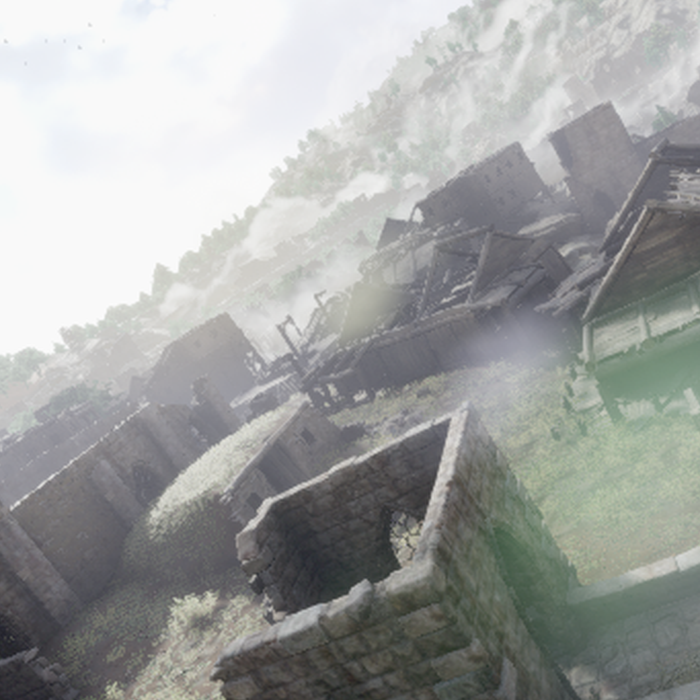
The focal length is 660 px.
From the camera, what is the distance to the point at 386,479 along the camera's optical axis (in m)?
15.5

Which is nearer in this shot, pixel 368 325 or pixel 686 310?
pixel 686 310

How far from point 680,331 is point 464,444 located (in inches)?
491

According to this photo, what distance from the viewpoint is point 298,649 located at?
1034cm

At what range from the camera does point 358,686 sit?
10.3m

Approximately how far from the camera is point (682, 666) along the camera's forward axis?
11657 millimetres

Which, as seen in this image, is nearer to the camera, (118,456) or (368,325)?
(118,456)

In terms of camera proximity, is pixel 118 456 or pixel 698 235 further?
pixel 118 456

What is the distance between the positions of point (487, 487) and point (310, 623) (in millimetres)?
4637

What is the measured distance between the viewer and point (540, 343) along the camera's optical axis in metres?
35.6

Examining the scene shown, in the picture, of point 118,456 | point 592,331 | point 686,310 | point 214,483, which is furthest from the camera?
point 118,456

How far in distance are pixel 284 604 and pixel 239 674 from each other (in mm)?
4479

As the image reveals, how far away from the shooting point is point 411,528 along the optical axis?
23.5 meters

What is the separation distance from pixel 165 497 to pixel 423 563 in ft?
72.4

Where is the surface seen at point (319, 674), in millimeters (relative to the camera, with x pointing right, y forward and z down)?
(-413, 10445, 5013)

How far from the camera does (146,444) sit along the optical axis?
35419mm

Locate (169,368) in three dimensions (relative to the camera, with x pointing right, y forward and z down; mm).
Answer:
(-20819, 80726, 2100)

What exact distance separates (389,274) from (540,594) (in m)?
47.9

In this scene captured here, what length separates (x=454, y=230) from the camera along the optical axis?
5755cm

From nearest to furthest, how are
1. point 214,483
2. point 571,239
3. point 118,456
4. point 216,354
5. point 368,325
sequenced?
1. point 214,483
2. point 118,456
3. point 368,325
4. point 571,239
5. point 216,354

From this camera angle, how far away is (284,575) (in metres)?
15.7

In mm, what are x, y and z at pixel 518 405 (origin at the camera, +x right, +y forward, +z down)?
(7405, 27917, 2399)

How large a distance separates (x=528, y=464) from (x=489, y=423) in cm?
505
